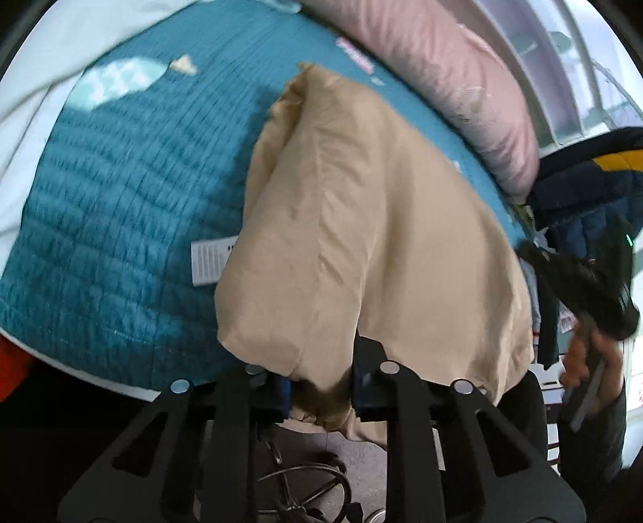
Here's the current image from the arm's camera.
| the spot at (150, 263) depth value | 11.5 cm |
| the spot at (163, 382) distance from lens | 10.3 cm |
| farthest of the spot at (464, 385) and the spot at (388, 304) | the spot at (388, 304) |
